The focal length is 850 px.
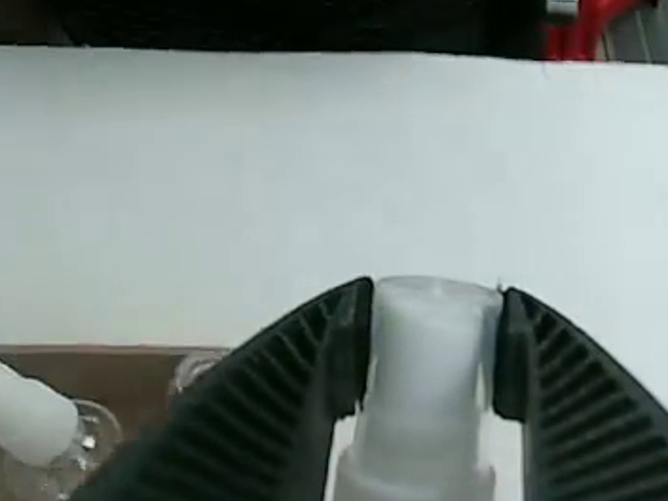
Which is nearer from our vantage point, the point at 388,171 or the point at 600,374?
the point at 600,374

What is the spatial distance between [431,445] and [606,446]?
38 mm

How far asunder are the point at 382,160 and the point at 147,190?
133 mm

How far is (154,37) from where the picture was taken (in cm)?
76.8

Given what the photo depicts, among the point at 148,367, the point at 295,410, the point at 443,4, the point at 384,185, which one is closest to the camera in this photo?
the point at 295,410

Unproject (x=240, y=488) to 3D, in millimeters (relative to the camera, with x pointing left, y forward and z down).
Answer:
(10, 95, 25)

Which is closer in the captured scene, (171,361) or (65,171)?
(171,361)

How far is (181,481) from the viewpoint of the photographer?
0.314 ft

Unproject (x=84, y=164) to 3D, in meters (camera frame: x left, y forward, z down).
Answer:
(0.141, 0.514, -0.050)

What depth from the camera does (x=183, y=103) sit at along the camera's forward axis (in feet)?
1.750

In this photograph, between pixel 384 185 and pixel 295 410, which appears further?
pixel 384 185

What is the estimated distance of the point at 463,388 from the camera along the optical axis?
0.130 m

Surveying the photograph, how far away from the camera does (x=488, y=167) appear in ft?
1.606

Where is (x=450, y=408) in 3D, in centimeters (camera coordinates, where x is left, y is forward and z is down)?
(-1.8, 13.0, 2.4)

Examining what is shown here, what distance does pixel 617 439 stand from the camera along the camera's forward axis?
97 mm

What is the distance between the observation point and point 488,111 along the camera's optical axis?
0.513 m

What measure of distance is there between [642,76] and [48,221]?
14.22 inches

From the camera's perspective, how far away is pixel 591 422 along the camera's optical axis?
10.1 cm

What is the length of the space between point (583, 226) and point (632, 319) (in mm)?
61

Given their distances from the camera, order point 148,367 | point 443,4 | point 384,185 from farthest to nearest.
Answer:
point 443,4 > point 384,185 > point 148,367

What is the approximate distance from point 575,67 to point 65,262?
321 millimetres

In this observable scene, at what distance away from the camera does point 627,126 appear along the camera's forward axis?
0.498 metres

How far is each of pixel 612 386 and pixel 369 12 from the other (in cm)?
64.3
